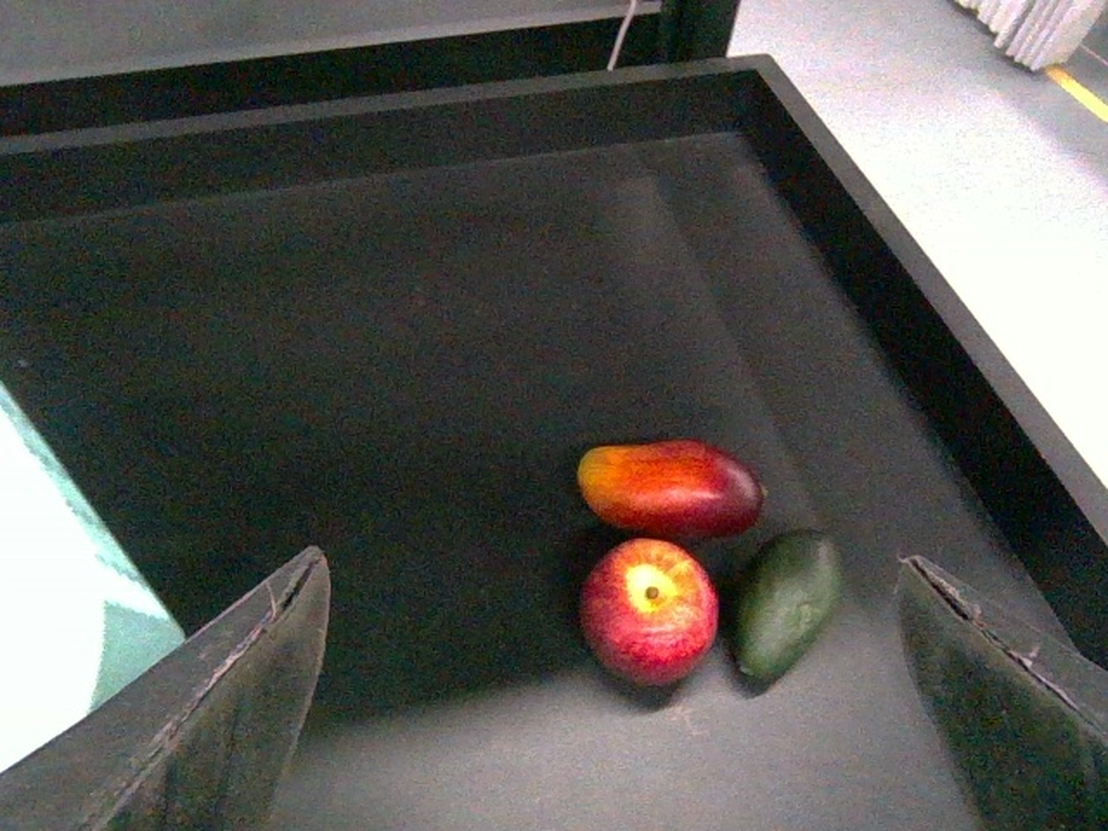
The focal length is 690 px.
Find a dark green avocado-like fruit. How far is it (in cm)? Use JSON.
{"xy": [781, 603], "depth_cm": 40.6}
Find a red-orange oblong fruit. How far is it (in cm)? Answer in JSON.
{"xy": [670, 487], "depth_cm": 45.3}
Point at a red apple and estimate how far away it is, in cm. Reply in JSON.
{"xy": [650, 610], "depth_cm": 38.7}
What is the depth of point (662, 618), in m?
0.384
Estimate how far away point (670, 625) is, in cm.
38.3
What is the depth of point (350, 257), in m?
0.634
